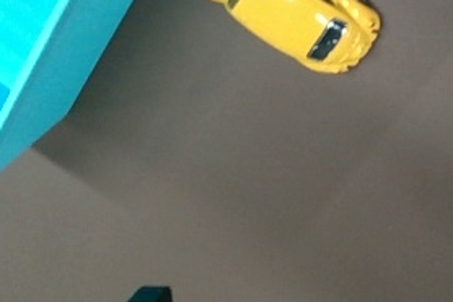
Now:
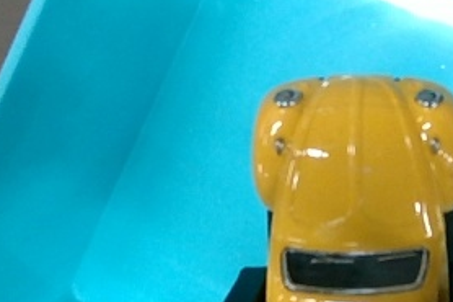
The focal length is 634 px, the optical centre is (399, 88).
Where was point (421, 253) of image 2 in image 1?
moved
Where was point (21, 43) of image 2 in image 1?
out of view
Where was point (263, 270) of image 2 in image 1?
on the gripper
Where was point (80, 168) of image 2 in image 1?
out of view
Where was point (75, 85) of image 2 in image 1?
out of view
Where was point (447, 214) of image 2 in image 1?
moved
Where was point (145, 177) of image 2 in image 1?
out of view
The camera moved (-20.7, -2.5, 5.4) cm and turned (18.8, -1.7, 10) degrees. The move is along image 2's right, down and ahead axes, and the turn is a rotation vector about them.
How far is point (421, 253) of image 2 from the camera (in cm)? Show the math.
Match in image 1: it moved, so can't triangulate
Estimated depth ≈ 13.1 cm
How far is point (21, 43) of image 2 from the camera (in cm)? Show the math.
Match in image 1: out of view, so can't triangulate
Estimated depth ≈ 21.5 cm
